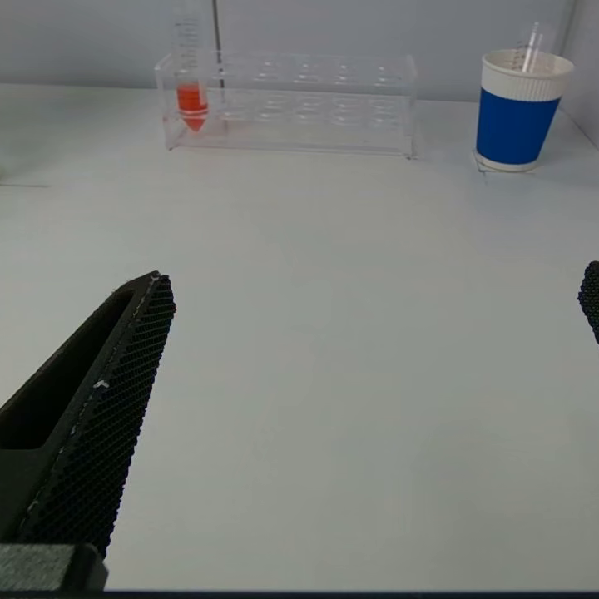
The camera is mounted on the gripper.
(1) Tell me the width of the blue-banded paper cup in the real world.
Solution: roughly 0.064 m
(2) depth from camera for the blue-banded paper cup
Solution: roughly 0.452 m
